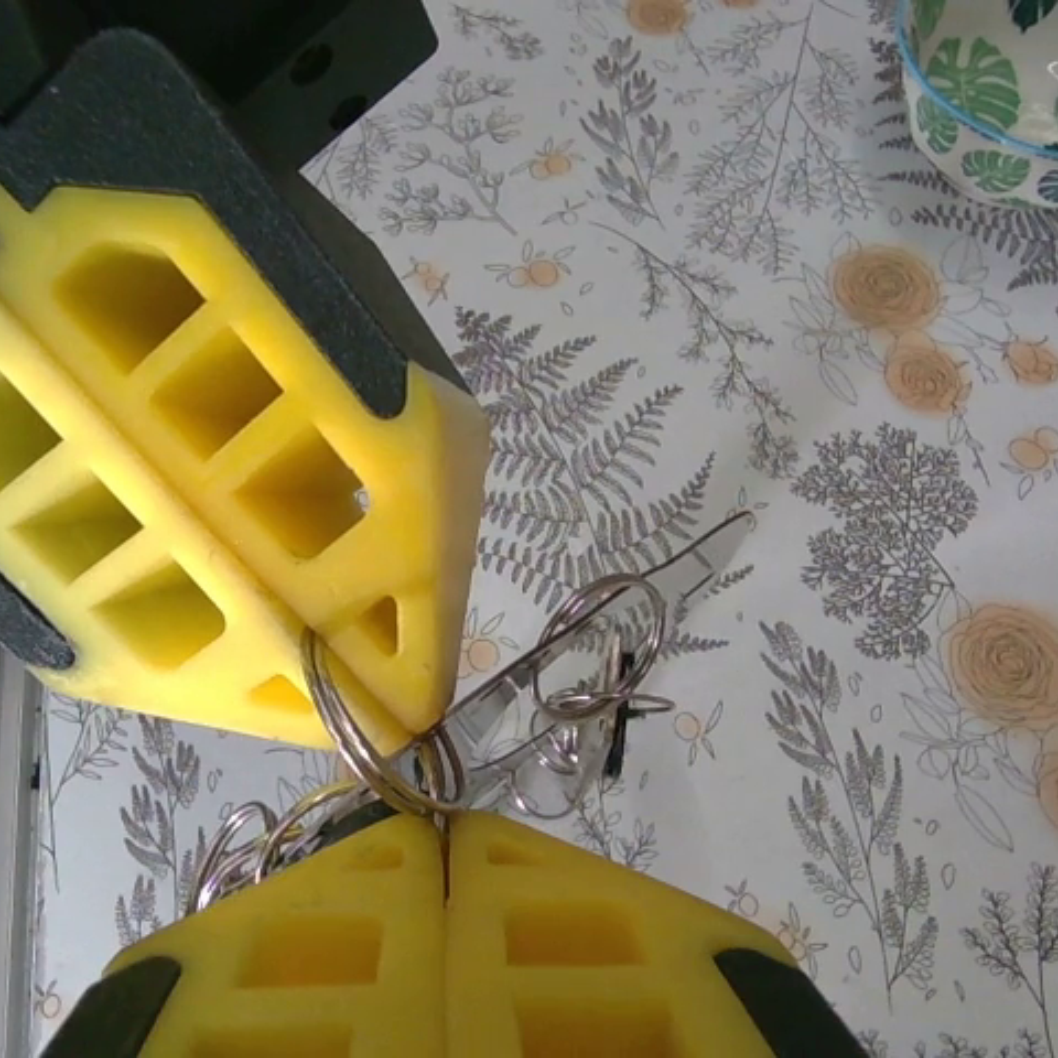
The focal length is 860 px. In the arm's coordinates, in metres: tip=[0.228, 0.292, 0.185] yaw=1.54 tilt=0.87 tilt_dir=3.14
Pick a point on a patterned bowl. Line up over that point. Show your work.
Patterned bowl: pixel (1017, 87)
Going straight down, the gripper lands at: (464, 899)
Error right in the picture ≈ 0.235 m
Error up in the picture ≈ 0.297 m
Picture right, in the arm's axes = (cos(yaw), sin(yaw)) = (cos(1.54), sin(1.54)) = (0.031, 1.000)
Picture up, in the arm's axes = (-sin(yaw), cos(yaw)) = (-1.000, 0.031)
Move = error right * picture right + error up * picture up = 0.235 * (0.031, 1.000) + 0.297 * (-1.000, 0.031) = (-0.290, 0.244) m
Target = tip + move = (0.228, 0.292) + (-0.290, 0.244) = (-0.062, 0.536) m
Distance to move = sqrt((-0.290)^2 + 0.244^2) = 0.379 m
Already lined up (within 0.02 m)? 0.379 >= 0.02, so no
